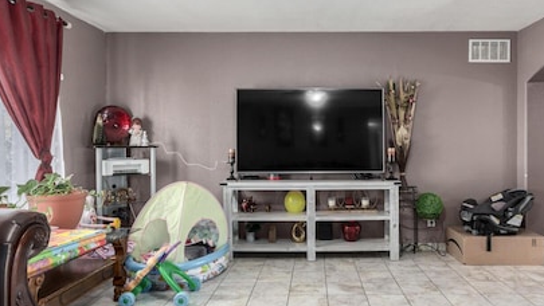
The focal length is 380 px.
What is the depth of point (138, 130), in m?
4.027
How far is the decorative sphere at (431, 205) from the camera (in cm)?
407.0
